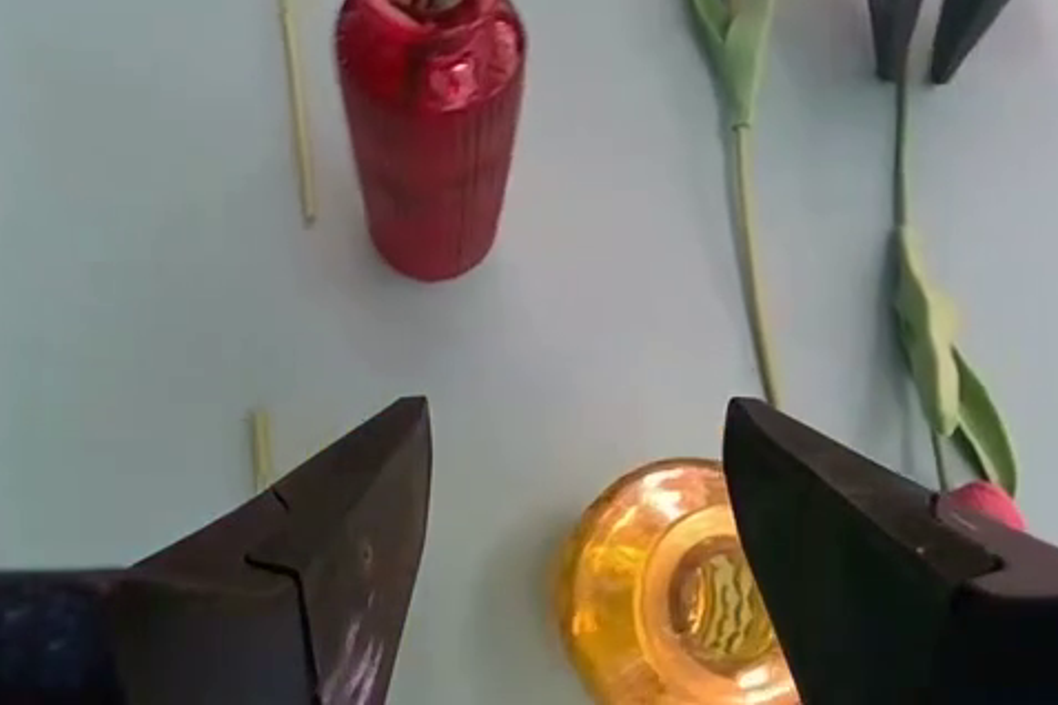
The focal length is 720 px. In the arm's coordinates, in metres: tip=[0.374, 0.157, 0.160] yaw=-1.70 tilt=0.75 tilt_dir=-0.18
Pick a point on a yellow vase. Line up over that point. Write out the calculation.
Yellow vase: at (666, 624)
Spot straight below the gripper: (524, 528)
Error right in the picture ≈ 0.028 m
Error up in the picture ≈ -0.030 m
Picture right, in the arm's axes = (cos(yaw), sin(yaw)) = (cos(-1.70), sin(-1.70)) = (-0.129, -0.992)
Picture up, in the arm's axes = (-sin(yaw), cos(yaw)) = (0.992, -0.129)
Move = error right · picture right + error up · picture up = 0.028 · (-0.129, -0.992) + (-0.030) · (0.992, -0.129) = (-0.033, -0.024) m
Target = tip + move = (0.374, 0.157) + (-0.033, -0.024) = (0.341, 0.133) m
Length of the move = √((-0.033)² + (-0.024)²) = 0.041 m
Already lined up (within 0.02 m)? 0.041 ≥ 0.02, so no
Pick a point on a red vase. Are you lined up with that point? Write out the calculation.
Red vase: at (429, 63)
Spot straight below the gripper: (524, 528)
Error right in the picture ≈ -0.030 m
Error up in the picture ≈ 0.096 m
Picture right, in the arm's axes = (cos(yaw), sin(yaw)) = (cos(-1.70), sin(-1.70)) = (-0.129, -0.992)
Picture up, in the arm's axes = (-sin(yaw), cos(yaw)) = (0.992, -0.129)
Move = error right · picture right + error up · picture up = -0.030 · (-0.129, -0.992) + 0.096 · (0.992, -0.129) = (0.099, 0.017) m
Target = tip + move = (0.374, 0.157) + (0.099, 0.017) = (0.473, 0.174) m
Length of the move = √(0.099² + 0.017²) = 0.100 m
Lined up (within 0.02 m)? 0.100 ≥ 0.02, so no
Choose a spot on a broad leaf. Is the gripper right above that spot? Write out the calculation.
Broad leaf: at (744, 41)
Spot straight below the gripper: (524, 528)
Error right in the picture ≈ 0.099 m
Error up in the picture ≈ 0.209 m
Picture right, in the arm's axes = (cos(yaw), sin(yaw)) = (cos(-1.70), sin(-1.70)) = (-0.129, -0.992)
Picture up, in the arm's axes = (-sin(yaw), cos(yaw)) = (0.992, -0.129)
Move = error right · picture right + error up · picture up = 0.099 · (-0.129, -0.992) + 0.209 · (0.992, -0.129) = (0.195, -0.125) m
Target = tip + move = (0.374, 0.157) + (0.195, -0.125) = (0.569, 0.032) m
Length of the move = √(0.195² + (-0.125)²) = 0.232 m
Lined up (within 0.02 m)? 0.232 ≥ 0.02, so no
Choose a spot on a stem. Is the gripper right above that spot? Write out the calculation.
Stem: at (739, 129)
Spot straight below the gripper: (524, 528)
Error right in the picture ≈ 0.099 m
Error up in the picture ≈ 0.173 m
Picture right, in the arm's axes = (cos(yaw), sin(yaw)) = (cos(-1.70), sin(-1.70)) = (-0.129, -0.992)
Picture up, in the arm's axes = (-sin(yaw), cos(yaw)) = (0.992, -0.129)
Move = error right · picture right + error up · picture up = 0.099 · (-0.129, -0.992) + 0.173 · (0.992, -0.129) = (0.159, -0.121) m
Target = tip + move = (0.374, 0.157) + (0.159, -0.121) = (0.533, 0.036) m
Length of the move = √(0.159² + (-0.121)²) = 0.200 m
Lined up (within 0.02 m)? 0.200 ≥ 0.02, so no
